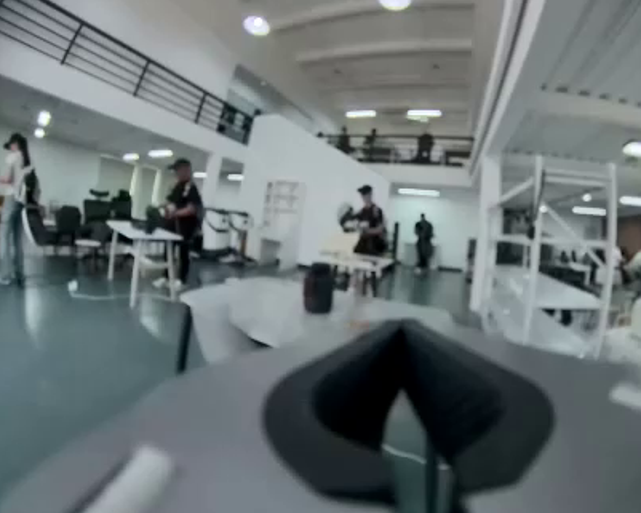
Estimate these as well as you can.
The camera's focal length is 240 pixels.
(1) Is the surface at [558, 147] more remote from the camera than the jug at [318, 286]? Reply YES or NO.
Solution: YES
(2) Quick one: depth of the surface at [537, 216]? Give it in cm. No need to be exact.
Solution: 107
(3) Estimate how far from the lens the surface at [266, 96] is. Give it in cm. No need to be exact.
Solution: 727
